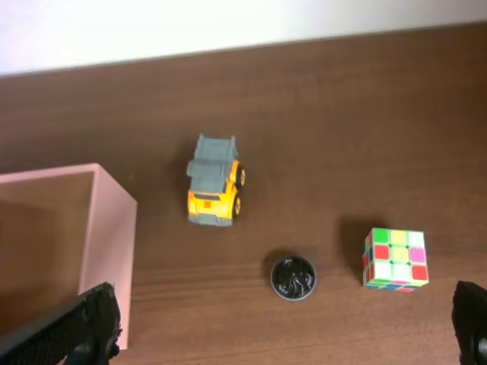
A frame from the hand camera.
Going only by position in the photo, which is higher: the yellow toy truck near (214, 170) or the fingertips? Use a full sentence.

In the photo, the yellow toy truck near (214, 170) appears higher than the fingertips.

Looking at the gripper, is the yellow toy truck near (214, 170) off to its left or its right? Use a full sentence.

Relative to the gripper, the yellow toy truck near (214, 170) is on the left.

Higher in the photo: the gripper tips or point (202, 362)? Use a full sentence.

The gripper tips are higher in the photo.

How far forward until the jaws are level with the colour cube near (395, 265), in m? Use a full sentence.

Depth-wise, along the approach, the colour cube near (395, 265) lies in front of the fingers by 0.207 m.

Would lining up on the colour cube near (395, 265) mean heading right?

yes

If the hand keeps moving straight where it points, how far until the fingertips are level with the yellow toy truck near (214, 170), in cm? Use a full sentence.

Ignoring sideways offset, the yellow toy truck near (214, 170) is ahead of the fingertips along the gripper's axis by 28.2 cm.

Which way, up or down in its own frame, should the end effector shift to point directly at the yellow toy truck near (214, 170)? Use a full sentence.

In the tool frame, pointing straight at the yellow toy truck near (214, 170) requires the gripper to move down.

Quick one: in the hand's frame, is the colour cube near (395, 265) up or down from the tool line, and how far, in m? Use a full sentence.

The up/down offset of the colour cube near (395, 265) from the tool axis, in gripper coordinates, is 0.152 m down.

